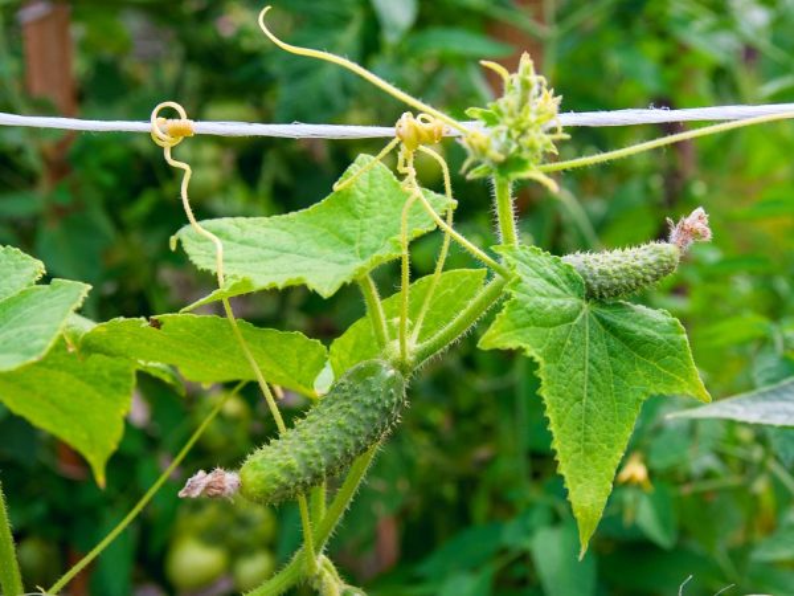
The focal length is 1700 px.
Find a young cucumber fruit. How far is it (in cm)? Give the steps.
Position in the image: (327, 435)
Opposite edges: (246, 497), (401, 375)
Span in the image = sqrt((401 - 246)^2 + (497 - 375)^2) = 197 px
Actual span ≈ 6.6 cm
Depth = focal length * actual span / span in the image = 1700 * 6.6 / 197 = 57.0 cm
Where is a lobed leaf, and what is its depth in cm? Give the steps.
Position in the image: (589, 368)
Opposite edges: (539, 249), (594, 530)
Span in the image = sqrt((594 - 539)^2 + (530 - 249)^2) = 286 px
Actual span ≈ 9.8 cm
Depth = focal length * actual span / span in the image = 1700 * 9.8 / 286 = 58.3 cm
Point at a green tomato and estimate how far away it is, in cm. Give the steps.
Position in the image: (195, 563)
Opposite edges: (166, 566), (228, 560)
Span in the image = sqrt((228 - 166)^2 + (566 - 560)^2) = 62 px
Actual span ≈ 4.3 cm
Depth = focal length * actual span / span in the image = 1700 * 4.3 / 62 = 117.9 cm
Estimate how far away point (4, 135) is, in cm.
116.0
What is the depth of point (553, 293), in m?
0.584
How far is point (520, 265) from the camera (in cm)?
57.7
